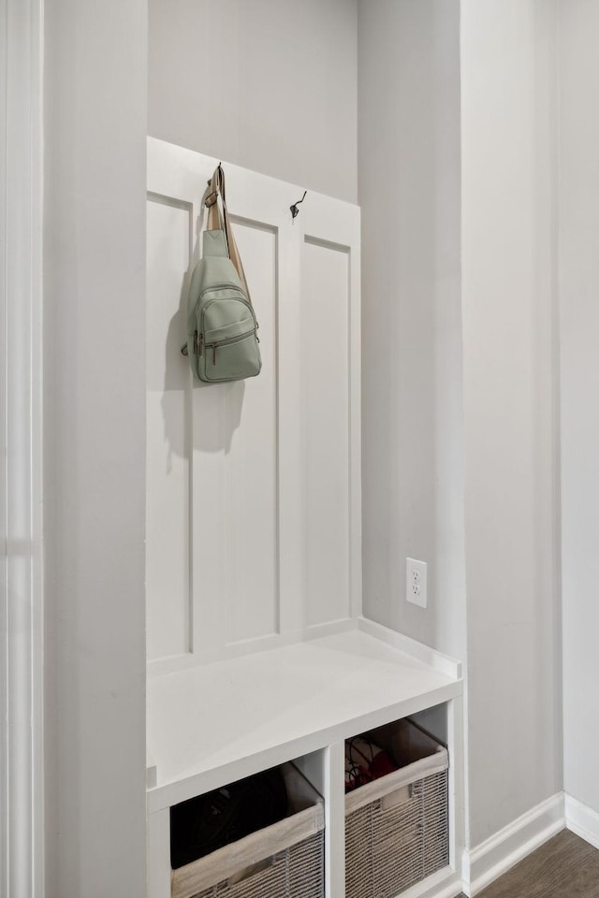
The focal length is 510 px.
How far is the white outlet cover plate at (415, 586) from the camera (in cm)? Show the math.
Edges: (416, 559), (416, 606)
Physical size: about 13.2 cm
Apparent size = 606 - 559 = 47 px
Depth = focal length * physical size / apparent size = 510 * 13.2 / 47 = 143.2 cm
